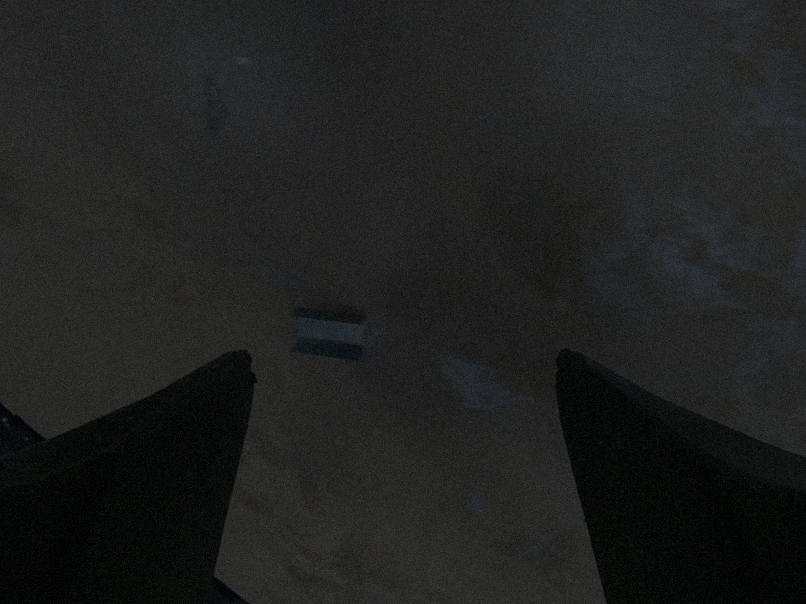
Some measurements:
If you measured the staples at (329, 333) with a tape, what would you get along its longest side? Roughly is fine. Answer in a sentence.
The longest side of the staples at (329, 333) is approximately 2 centimetres.
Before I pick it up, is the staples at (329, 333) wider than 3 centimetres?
Nope
